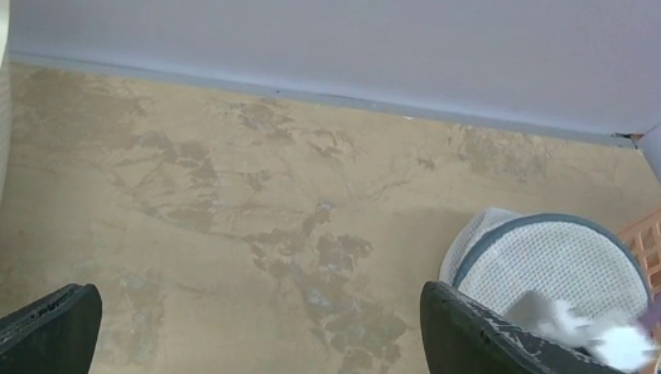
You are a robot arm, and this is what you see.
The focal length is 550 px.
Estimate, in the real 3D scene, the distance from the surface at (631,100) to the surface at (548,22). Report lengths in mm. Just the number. 250
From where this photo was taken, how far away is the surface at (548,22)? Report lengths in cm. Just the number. 63.6
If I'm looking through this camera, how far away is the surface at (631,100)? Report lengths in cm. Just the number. 80.0
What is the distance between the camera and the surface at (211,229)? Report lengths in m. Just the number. 0.487
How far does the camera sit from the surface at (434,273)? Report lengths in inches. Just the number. 22.1
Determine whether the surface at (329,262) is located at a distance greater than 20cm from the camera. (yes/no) yes
